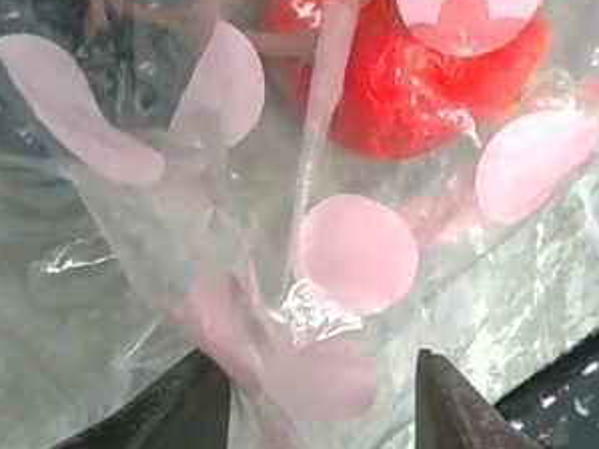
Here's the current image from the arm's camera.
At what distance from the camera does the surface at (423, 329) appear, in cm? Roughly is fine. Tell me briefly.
Maybe 23 centimetres.

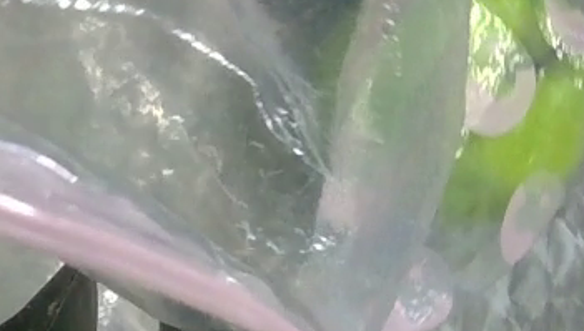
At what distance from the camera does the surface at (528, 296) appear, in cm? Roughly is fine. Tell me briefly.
Maybe 30 centimetres.

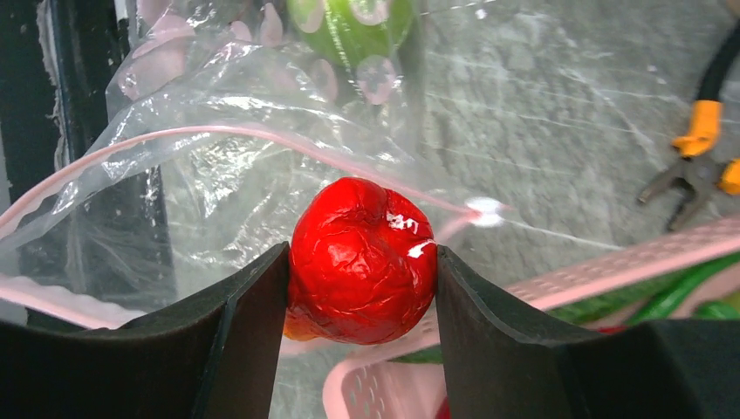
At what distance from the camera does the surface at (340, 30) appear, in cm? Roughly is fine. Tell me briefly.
Maybe 21 centimetres.

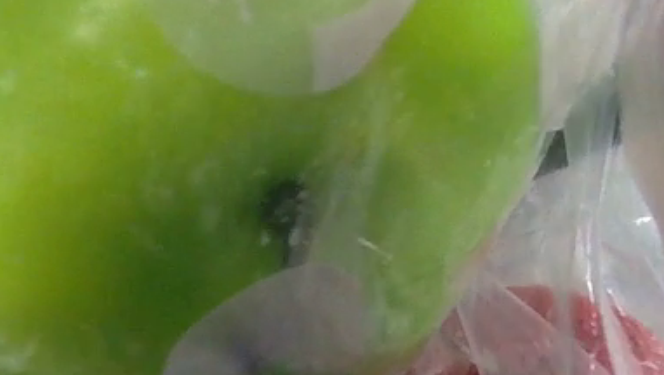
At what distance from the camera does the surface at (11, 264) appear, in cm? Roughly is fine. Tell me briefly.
Maybe 9 centimetres.

